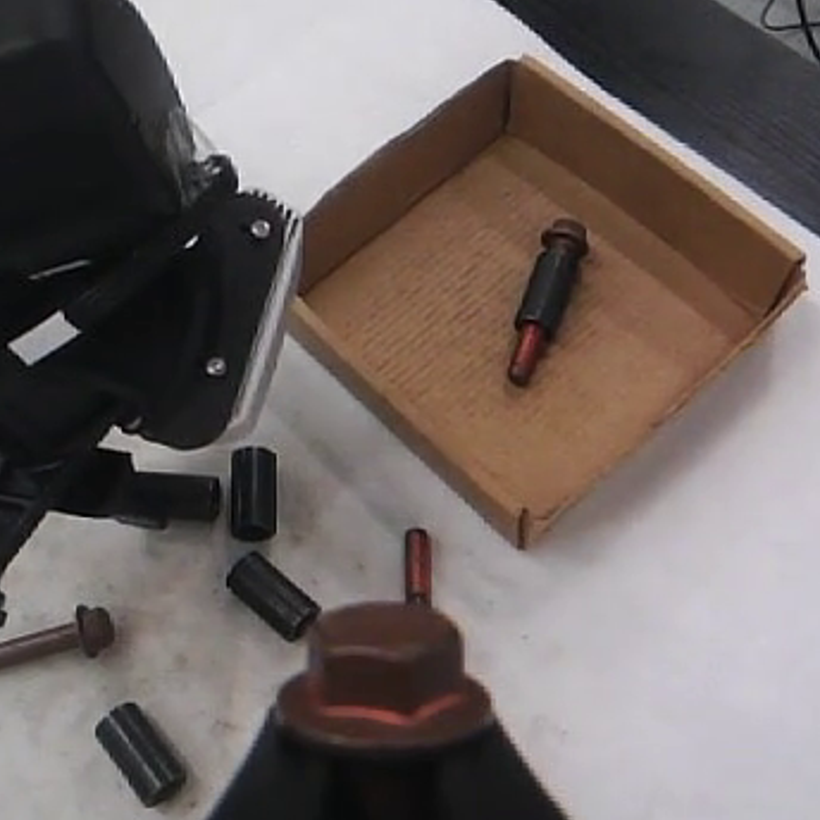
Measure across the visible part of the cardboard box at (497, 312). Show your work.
Physical size ≈ 15.9 cm
Edge pixels: (389, 426), (658, 145)
Size in pixels = √((658 − 389)² + (426 − 145)²) = 389 px
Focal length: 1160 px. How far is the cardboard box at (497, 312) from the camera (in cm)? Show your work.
Distance = focal length × physical size ÷ size in pixels = 1160 × 15.9 ÷ 389 = 47.4 cm
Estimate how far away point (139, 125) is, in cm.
26.0
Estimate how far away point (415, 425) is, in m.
0.434
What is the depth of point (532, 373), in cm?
47.8
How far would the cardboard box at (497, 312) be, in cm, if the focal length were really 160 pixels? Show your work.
Distance = focal length × physical size ÷ size in pixels = 160 × 15.9 ÷ 389 = 6.5 cm
